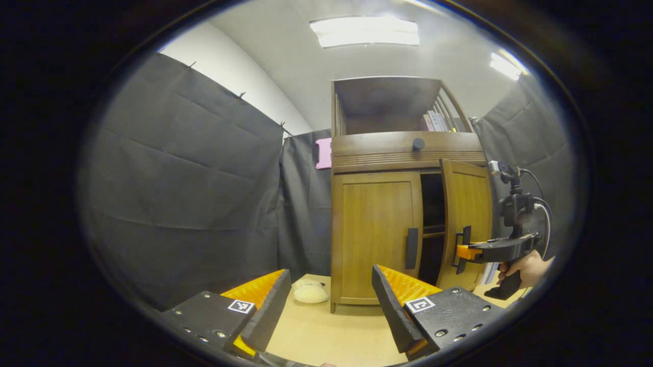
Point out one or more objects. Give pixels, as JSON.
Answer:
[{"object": "pale counter", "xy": [326, 336]}]

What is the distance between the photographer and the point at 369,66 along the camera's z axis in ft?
1.82
